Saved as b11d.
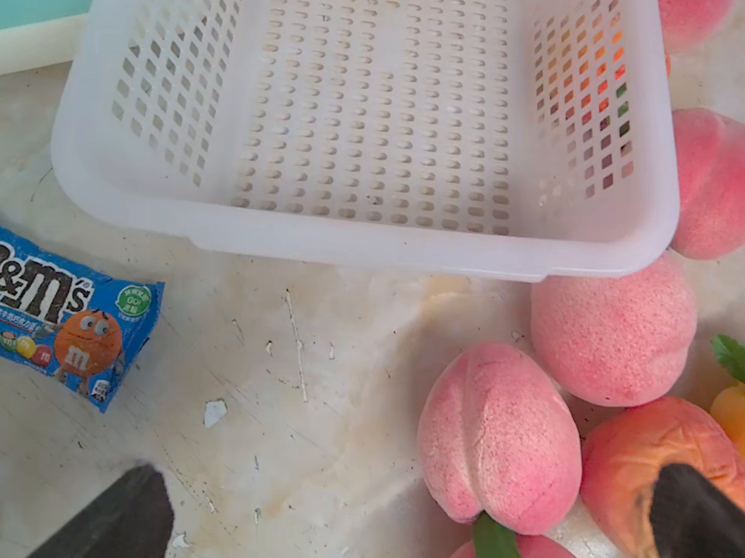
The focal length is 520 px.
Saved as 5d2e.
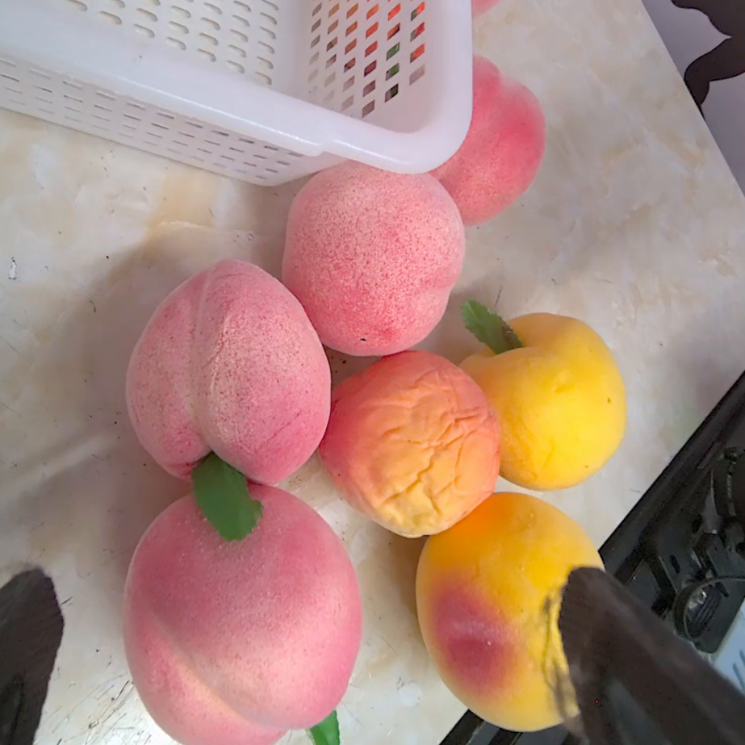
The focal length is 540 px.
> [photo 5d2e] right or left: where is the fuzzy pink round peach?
left
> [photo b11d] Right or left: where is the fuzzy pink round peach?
right
